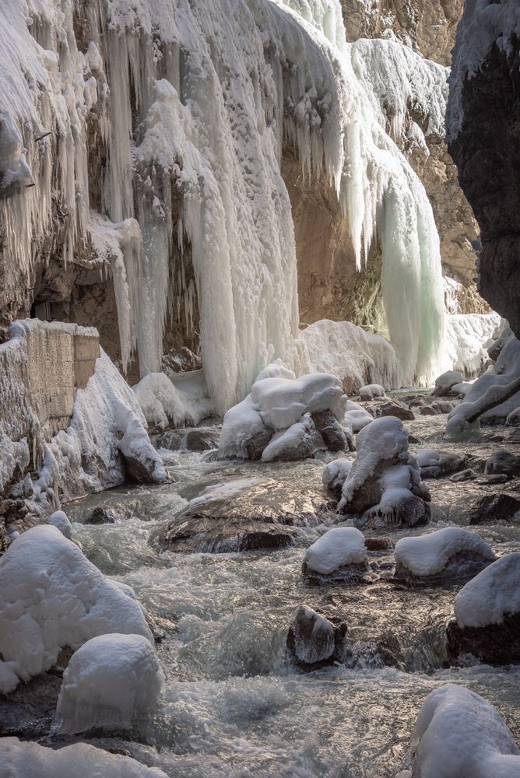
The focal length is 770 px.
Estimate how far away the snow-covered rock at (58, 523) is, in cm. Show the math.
Endpoints: (47, 518), (72, 537)
Physical size ≈ 22.0 cm
Apparent size = √((72 - 47)² + (537 - 518)²) = 31 px
Distance from the camera = focal length × physical size / apparent size = 770 × 22.0 / 31 = 546.5 cm
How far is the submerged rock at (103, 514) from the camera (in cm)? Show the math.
Endpoints: (87, 518), (125, 518)
Physical size ≈ 36.2 cm
Apparent size = 125 - 87 = 38 px
Distance from the camera = focal length × physical size / apparent size = 770 × 36.2 / 38 = 733.5 cm
